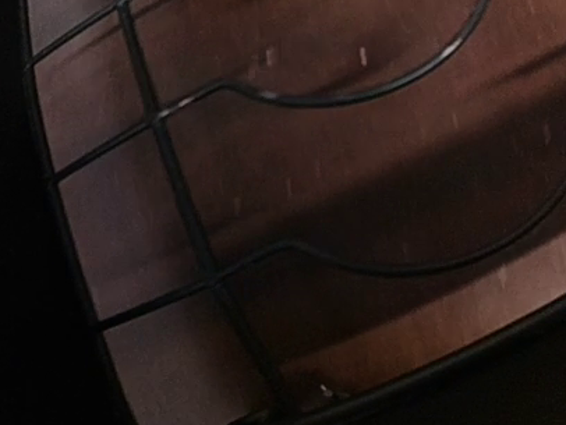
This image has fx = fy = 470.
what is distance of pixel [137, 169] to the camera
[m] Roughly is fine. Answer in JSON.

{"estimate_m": 0.12}

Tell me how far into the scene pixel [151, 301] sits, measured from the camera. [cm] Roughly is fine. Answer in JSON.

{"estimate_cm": 12}

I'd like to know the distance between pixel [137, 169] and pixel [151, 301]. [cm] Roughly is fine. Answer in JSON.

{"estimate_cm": 4}

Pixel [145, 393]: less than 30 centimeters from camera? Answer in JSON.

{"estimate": true}

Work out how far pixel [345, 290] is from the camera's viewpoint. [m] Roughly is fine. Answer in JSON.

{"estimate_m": 0.10}

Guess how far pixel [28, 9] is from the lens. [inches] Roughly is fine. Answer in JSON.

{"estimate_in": 6}

